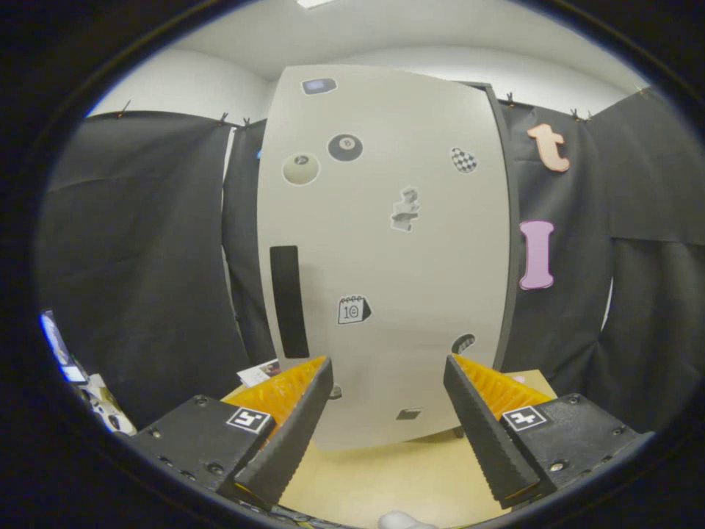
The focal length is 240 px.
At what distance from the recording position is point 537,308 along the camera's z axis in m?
0.77

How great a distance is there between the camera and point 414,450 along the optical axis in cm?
42.9

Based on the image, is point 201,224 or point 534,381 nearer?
point 534,381

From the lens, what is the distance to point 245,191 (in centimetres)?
107.5

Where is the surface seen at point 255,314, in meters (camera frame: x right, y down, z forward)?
(-0.470, 0.266, 1.062)

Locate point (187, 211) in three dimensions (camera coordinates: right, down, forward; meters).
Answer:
(-0.809, -0.299, 0.940)

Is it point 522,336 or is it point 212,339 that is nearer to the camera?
point 522,336

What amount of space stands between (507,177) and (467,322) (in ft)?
0.93

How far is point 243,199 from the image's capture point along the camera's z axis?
1.07 metres

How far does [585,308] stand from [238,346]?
169.3 centimetres

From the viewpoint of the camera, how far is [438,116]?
288mm

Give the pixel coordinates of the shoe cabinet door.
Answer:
(382, 250)

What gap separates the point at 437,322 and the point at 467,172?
0.855 feet

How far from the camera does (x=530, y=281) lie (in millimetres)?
773

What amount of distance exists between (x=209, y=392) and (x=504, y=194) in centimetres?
144.0

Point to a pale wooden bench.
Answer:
(382, 477)

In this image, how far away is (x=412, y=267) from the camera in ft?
1.01

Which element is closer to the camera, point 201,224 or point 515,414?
point 515,414

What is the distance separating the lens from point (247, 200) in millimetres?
1070
